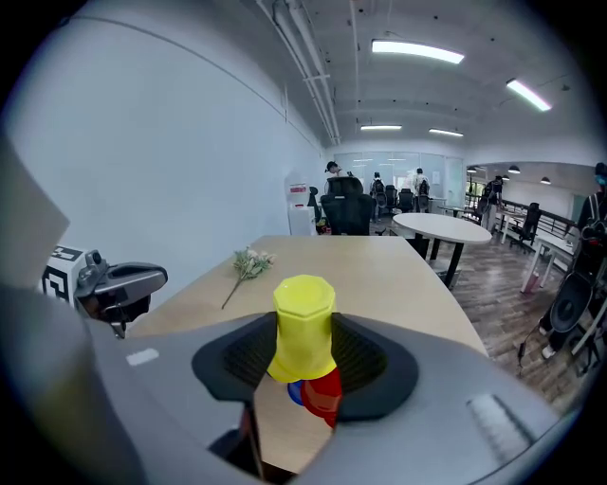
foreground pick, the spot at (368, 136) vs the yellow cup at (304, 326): the yellow cup at (304, 326)
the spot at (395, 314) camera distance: 31.7 cm
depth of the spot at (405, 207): 418.0 cm
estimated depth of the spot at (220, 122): 73.0 cm
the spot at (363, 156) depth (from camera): 426.9 cm
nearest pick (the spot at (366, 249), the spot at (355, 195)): the spot at (366, 249)
